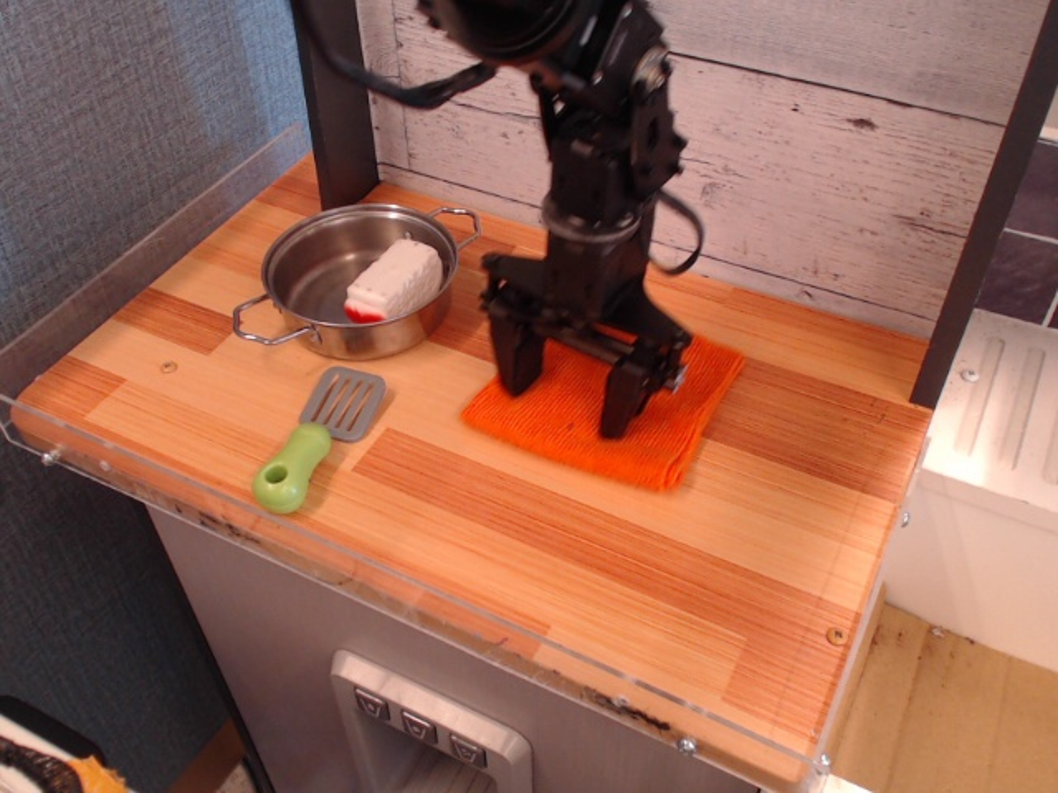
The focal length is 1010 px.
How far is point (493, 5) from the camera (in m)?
0.270
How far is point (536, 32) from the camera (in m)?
0.280
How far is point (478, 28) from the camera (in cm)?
28.4
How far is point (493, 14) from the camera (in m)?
0.277
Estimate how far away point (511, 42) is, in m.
0.281
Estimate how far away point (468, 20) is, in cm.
28.5
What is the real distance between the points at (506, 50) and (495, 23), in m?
0.008
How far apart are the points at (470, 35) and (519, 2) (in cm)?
2.1
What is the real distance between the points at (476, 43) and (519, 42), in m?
0.014
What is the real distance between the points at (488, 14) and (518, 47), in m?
0.012
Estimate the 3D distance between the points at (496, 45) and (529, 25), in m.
0.012
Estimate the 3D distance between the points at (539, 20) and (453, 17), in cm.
2.7
